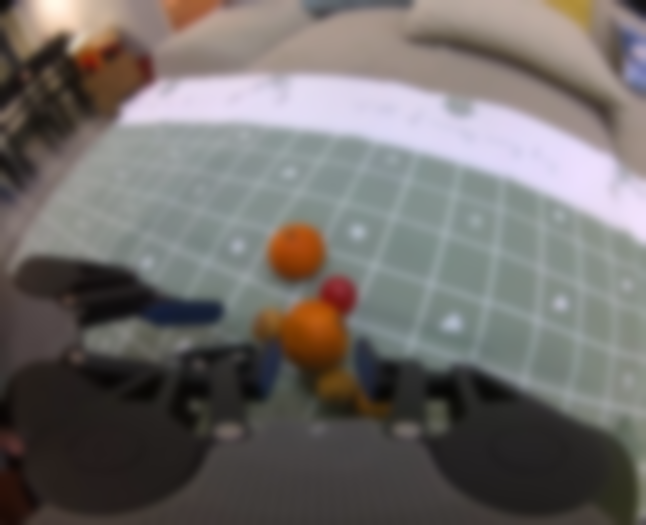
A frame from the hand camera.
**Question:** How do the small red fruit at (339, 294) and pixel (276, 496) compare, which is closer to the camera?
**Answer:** Pixel (276, 496).

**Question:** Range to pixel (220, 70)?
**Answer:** About 52.2 centimetres.

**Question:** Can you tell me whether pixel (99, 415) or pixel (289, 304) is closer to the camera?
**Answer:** Pixel (99, 415).

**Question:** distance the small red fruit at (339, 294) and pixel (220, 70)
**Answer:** About 59.5 centimetres.

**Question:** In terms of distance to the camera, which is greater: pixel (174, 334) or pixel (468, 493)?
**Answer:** Pixel (174, 334).

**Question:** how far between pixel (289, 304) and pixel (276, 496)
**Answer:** About 19.9 centimetres.

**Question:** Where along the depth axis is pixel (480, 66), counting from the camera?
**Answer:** About 36.6 centimetres.

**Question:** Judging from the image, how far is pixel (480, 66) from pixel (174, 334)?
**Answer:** About 57.5 centimetres.

